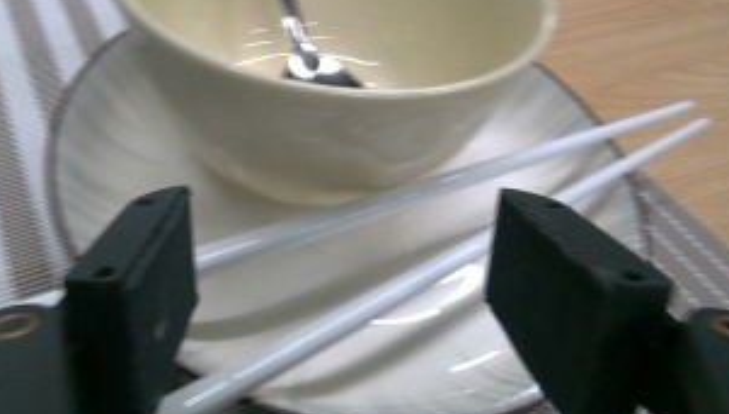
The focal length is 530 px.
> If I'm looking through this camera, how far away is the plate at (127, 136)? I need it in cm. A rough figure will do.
Around 17 cm.
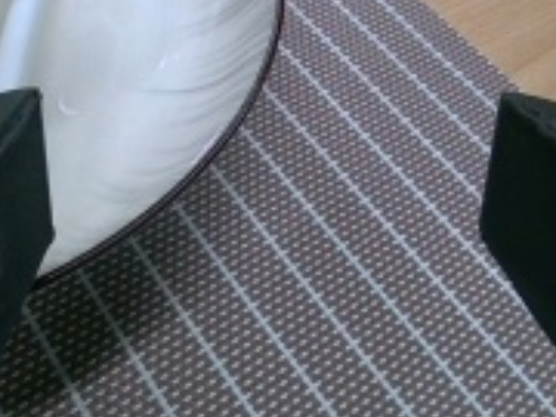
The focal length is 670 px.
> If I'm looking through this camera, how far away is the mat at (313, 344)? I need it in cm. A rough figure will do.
Around 14 cm.
